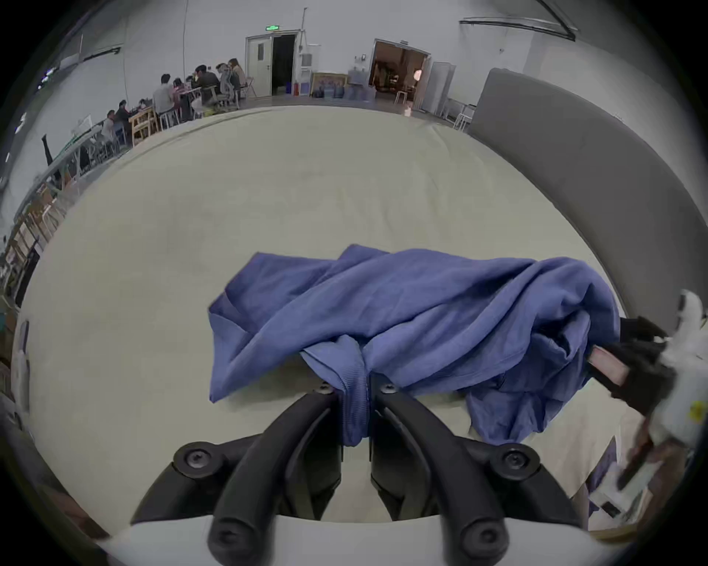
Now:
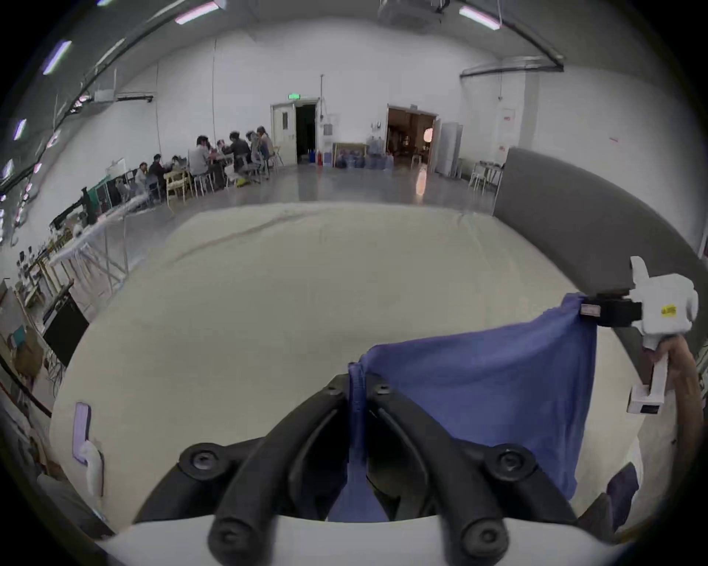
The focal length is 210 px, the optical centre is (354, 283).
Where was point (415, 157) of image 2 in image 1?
[401, 93]
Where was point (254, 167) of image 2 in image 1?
[223, 97]
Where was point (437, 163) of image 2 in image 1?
[424, 100]
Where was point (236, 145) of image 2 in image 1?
[204, 77]
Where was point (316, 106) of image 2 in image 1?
[295, 37]
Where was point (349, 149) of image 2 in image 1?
[329, 79]
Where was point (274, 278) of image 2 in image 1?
[191, 157]
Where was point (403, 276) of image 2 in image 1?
[329, 144]
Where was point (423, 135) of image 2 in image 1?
[413, 74]
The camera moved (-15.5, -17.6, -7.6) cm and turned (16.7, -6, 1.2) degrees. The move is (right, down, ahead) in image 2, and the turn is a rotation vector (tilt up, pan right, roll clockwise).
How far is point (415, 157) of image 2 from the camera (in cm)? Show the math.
In image 1: (401, 93)
Lens distortion: too large to triangulate
Depth ≈ 648.1 cm
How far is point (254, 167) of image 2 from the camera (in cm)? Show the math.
In image 1: (223, 97)
Lens distortion: too large to triangulate
Depth ≈ 356.4 cm
